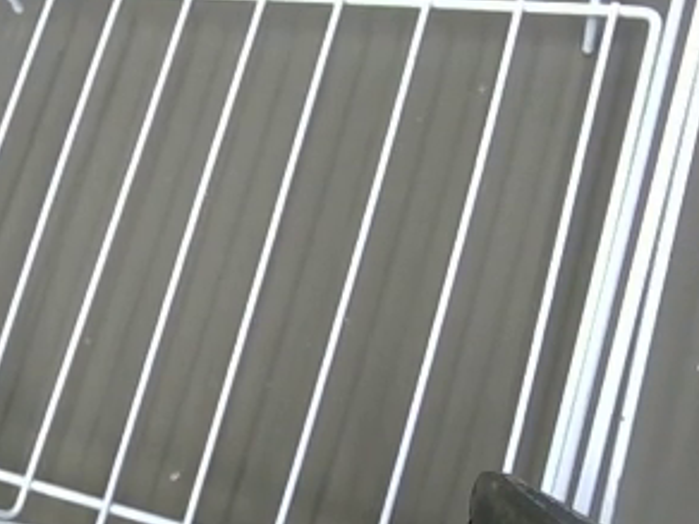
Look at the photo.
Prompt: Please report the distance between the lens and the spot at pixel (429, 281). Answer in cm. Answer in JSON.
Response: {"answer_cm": 32.2}

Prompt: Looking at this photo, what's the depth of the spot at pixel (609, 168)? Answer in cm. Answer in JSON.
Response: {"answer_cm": 32.2}

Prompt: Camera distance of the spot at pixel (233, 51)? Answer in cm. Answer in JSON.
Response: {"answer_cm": 38.0}

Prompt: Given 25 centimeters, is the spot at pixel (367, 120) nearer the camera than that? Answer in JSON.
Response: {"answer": false}

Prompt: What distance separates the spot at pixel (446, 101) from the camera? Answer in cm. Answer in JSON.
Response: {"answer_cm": 34.7}

